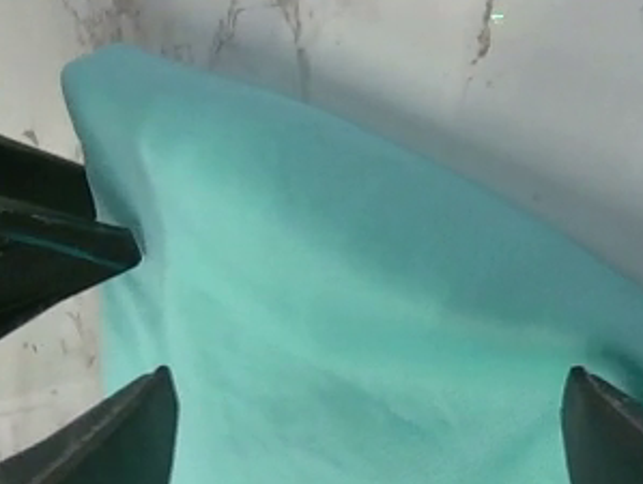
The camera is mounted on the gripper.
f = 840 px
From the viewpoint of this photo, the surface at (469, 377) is 19 centimeters away.
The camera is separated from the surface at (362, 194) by 20 centimeters.
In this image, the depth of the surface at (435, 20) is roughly 21 centimeters.
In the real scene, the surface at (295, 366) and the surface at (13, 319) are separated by 10 centimeters, point to point.
